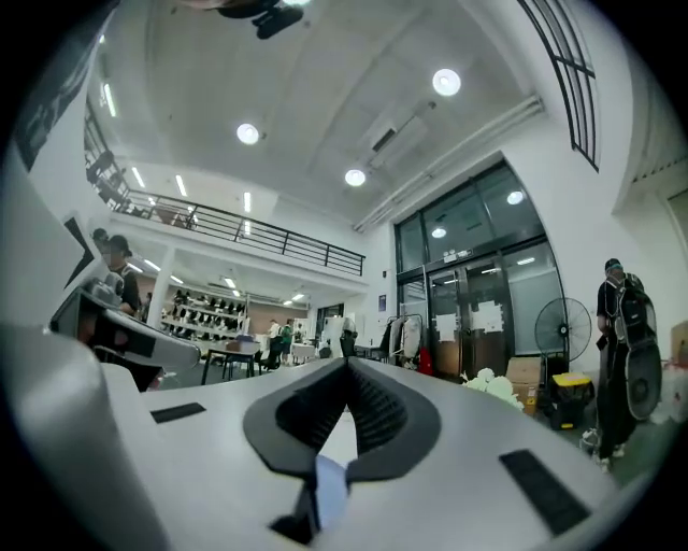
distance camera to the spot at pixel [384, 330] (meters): 4.32
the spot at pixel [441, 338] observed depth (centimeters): 319
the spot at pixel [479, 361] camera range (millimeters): 2355
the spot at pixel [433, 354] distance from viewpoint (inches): 127
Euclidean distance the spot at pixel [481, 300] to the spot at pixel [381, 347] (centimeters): 258
